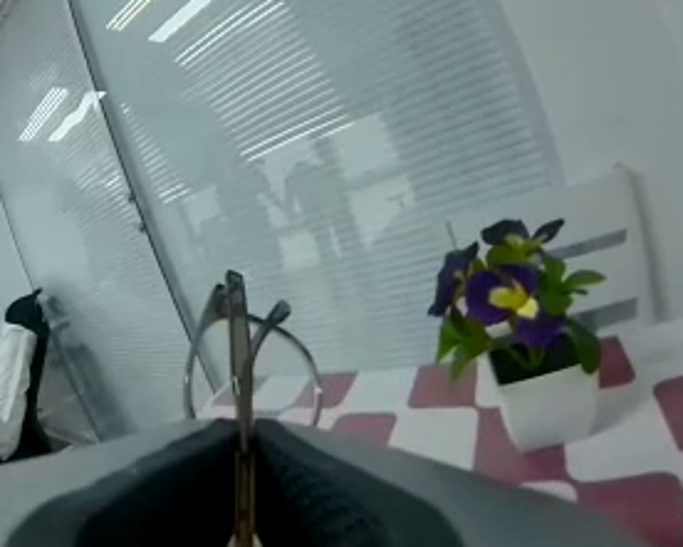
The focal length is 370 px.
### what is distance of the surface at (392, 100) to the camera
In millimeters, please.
726 millimeters

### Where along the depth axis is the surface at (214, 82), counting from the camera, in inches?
32.9 inches

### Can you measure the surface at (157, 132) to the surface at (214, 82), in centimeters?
25.3 centimeters

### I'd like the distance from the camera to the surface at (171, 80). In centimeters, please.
87.1 centimeters

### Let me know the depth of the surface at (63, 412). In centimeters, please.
179.5 centimeters

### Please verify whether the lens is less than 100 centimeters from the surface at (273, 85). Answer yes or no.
Yes

